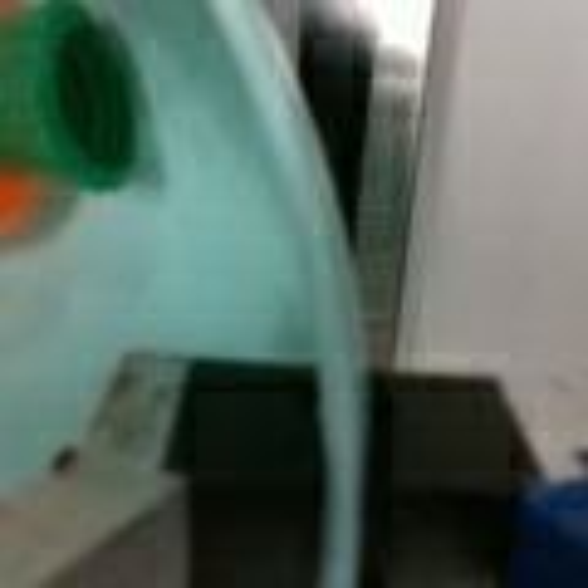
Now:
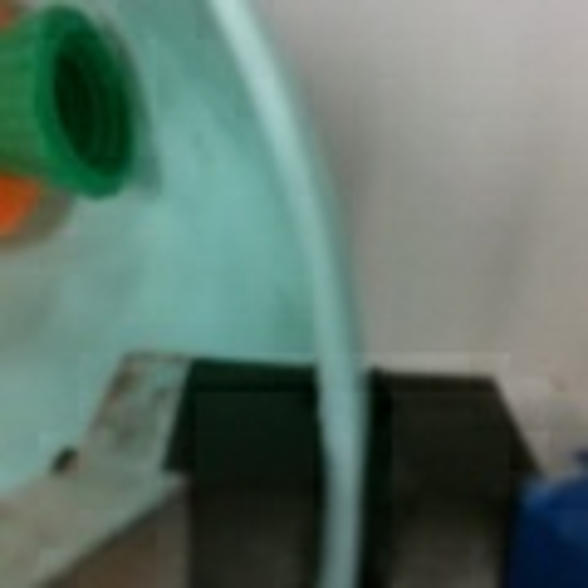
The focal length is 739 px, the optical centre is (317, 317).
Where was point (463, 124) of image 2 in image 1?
out of view
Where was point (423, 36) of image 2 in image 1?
out of view
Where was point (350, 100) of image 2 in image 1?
out of view
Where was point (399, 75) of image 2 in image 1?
out of view
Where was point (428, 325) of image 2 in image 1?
out of view
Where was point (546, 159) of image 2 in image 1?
out of view
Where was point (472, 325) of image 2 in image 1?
out of view
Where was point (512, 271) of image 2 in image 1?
out of view
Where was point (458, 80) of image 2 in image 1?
out of view
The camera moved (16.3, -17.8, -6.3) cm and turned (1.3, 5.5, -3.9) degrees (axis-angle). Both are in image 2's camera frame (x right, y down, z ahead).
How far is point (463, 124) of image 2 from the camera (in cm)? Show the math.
Match in image 1: out of view, so can't triangulate
Estimated depth ≈ 21.3 cm
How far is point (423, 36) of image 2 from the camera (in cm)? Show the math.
Match in image 1: out of view, so can't triangulate
Estimated depth ≈ 21.0 cm
